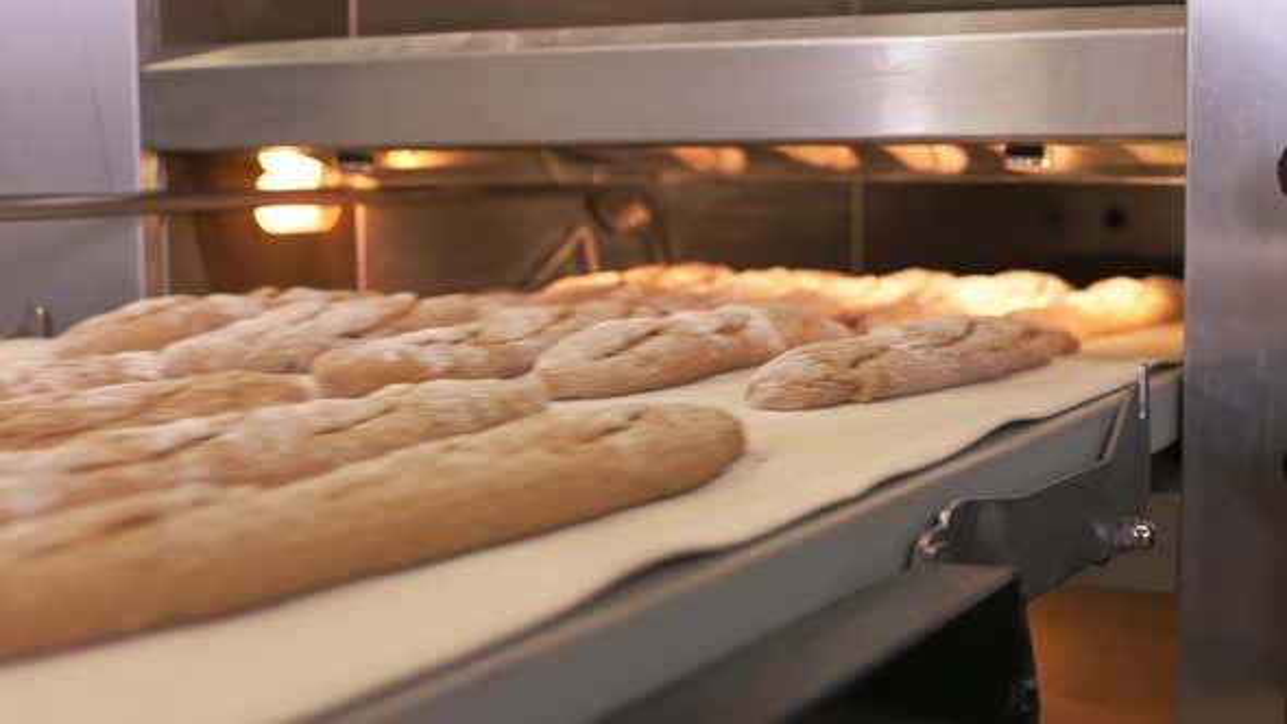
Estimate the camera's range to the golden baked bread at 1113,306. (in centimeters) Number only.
307.3
